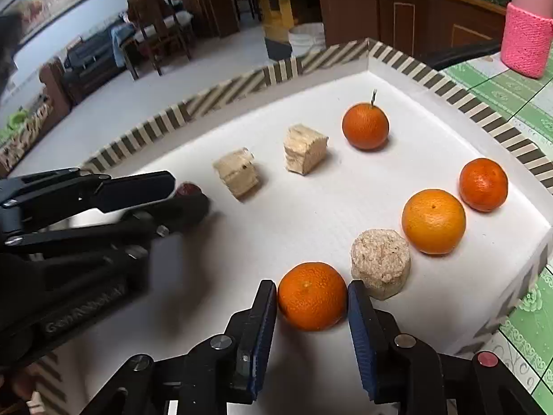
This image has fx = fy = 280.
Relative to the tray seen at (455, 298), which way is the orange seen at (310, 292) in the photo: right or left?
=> left
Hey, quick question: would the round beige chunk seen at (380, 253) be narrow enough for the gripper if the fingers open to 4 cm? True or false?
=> true
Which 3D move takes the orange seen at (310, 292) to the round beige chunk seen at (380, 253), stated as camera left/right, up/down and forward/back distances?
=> right 3.2 cm / up 1.4 cm / forward 1.3 cm
